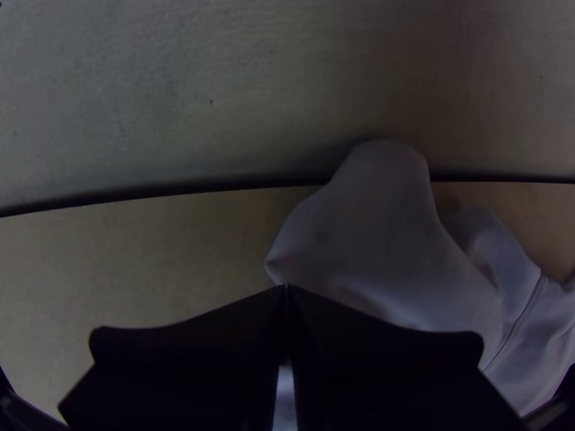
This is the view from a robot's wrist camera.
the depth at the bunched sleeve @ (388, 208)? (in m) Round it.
0.14 m.

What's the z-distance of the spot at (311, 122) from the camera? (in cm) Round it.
The camera is 14 cm from the spot at (311, 122).

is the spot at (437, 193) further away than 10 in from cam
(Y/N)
N

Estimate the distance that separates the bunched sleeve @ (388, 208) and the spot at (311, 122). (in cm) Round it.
Around 6 cm.

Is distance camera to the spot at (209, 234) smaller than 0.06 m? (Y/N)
N

